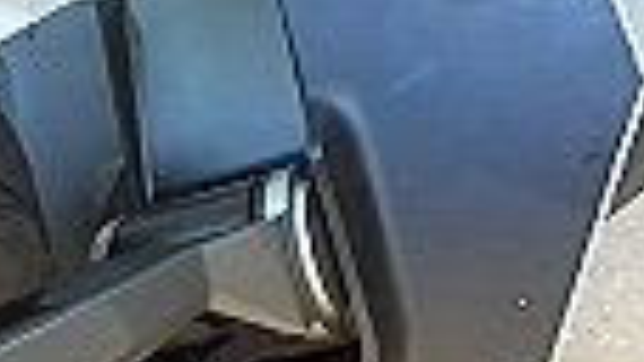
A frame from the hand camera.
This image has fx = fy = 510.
I want to know how far point column 595, row 70 is from the camera.
(1) 0.182 metres (2) 0.791 metres (3) 0.380 metres
Answer:
(3)
Distance of point column 556, row 336 from the lens?
(1) 0.636 metres (2) 0.381 metres
Answer:
(2)
For this image, determine the depth of point column 511, row 132.
(1) 0.136 metres (2) 0.232 metres (3) 0.395 metres
Answer:
(3)
What's the depth of point column 398, row 2 in this frame?
(1) 0.197 metres (2) 0.424 metres
Answer:
(2)
Q: distance between point column 398, row 2 and point column 347, row 65?
(1) 0.359 metres (2) 0.203 metres (3) 0.065 metres (4) 0.115 metres
Answer:
(3)
